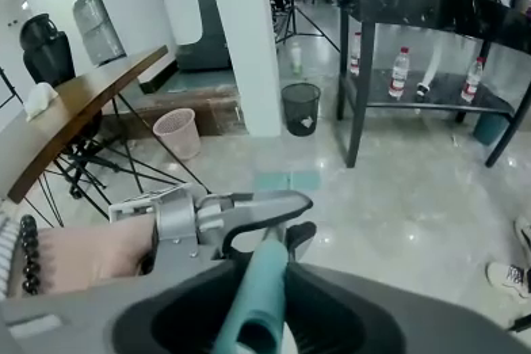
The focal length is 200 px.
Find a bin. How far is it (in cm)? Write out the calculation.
Location: (301, 109)
Opposite edges: (301, 82), (301, 136)
Size in pixels = 136 - 82 = 54 px
Actual size ≈ 33.3 cm
Depth = focal length · actual size / size in pixels = 200 · 33.3 / 54 = 123.3 cm
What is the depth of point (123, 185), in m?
1.225
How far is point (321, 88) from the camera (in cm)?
120.3
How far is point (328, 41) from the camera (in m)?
1.345
